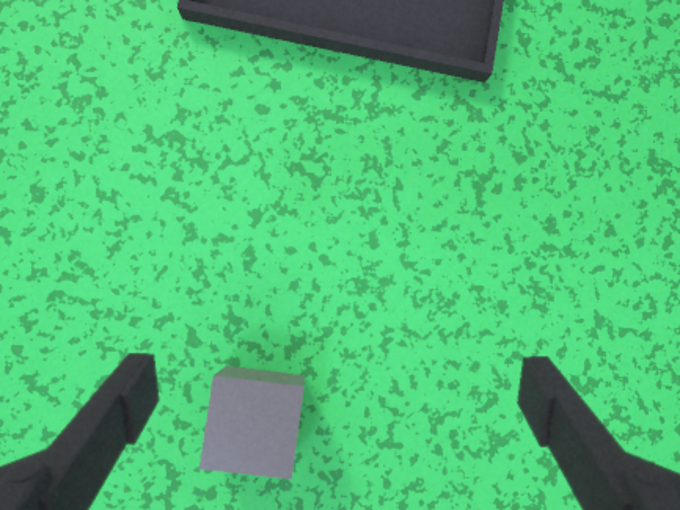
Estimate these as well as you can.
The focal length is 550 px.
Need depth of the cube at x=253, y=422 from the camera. Somewhere near 10 in.
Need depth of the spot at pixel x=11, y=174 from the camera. Somewhere near 11 in.
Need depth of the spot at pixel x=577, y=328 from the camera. Somewhere near 12 in.
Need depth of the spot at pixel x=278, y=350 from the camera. Somewhere near 11 in.
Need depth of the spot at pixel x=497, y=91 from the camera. Somewhere near 12 in.
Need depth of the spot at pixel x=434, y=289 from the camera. Somewhere near 12 in.
